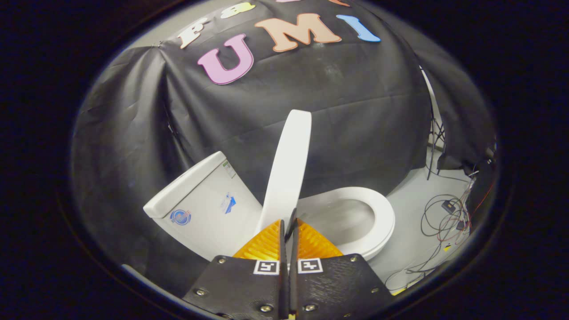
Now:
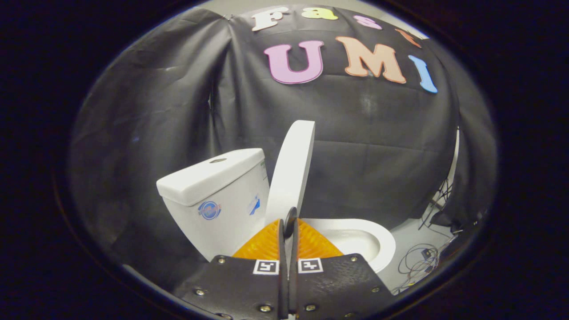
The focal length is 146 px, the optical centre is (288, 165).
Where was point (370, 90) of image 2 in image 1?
[306, 58]
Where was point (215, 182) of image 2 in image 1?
[176, 193]
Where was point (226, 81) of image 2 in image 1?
[175, 102]
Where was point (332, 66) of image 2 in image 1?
[261, 51]
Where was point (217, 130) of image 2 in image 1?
[185, 149]
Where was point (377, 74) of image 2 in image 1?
[307, 41]
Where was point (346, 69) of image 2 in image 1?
[275, 48]
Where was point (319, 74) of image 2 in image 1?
[252, 63]
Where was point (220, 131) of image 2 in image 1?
[188, 149]
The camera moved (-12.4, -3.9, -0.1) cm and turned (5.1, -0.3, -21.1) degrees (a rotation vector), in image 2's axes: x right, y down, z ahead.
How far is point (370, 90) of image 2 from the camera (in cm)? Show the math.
In image 1: (306, 58)
Lens distortion: too large to triangulate
Depth by eye ≈ 55.9 cm
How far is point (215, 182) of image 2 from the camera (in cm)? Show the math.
In image 1: (176, 193)
Lens distortion: too large to triangulate
Depth by eye ≈ 25.0 cm
